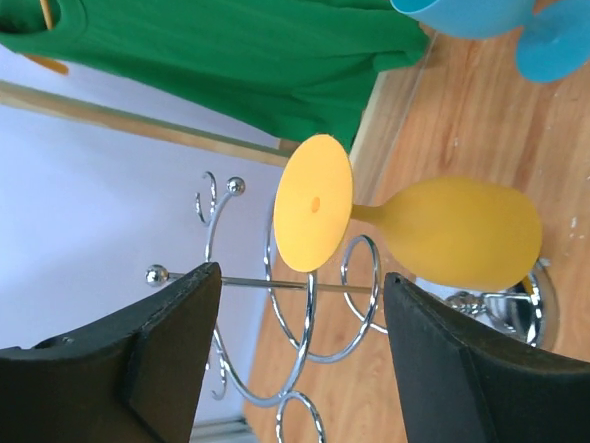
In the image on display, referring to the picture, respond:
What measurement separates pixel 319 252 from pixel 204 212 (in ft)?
1.77

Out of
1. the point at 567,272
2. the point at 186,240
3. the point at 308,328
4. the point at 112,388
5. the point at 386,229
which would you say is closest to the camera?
the point at 112,388

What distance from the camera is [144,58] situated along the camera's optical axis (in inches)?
19.18

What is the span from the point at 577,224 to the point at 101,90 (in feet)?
2.05

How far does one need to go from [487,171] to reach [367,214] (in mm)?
222

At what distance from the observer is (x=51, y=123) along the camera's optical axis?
574 mm

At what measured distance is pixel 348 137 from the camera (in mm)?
569

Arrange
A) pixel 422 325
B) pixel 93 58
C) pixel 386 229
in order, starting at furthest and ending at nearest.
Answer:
pixel 93 58 > pixel 386 229 > pixel 422 325

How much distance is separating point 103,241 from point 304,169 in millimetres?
528

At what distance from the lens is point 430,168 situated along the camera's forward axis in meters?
0.46

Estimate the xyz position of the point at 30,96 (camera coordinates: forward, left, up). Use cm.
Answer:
(40.8, 27.5, 13.0)

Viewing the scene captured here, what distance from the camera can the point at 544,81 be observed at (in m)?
0.35

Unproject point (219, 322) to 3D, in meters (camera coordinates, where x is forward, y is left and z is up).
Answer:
(0.774, 0.149, -0.200)

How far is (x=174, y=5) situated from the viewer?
1.243 feet

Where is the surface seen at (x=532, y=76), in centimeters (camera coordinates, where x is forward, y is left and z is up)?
(36.0, -22.3, 13.6)

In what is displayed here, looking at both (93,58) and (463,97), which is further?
(93,58)

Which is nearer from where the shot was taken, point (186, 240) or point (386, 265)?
point (386, 265)

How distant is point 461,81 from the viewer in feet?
1.41

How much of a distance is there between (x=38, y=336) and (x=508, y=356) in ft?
2.41

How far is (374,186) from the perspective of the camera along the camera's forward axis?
1.731 feet

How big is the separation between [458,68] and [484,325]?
1.387 feet

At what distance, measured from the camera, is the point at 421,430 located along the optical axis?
9.6 centimetres

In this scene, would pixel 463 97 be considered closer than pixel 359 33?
No
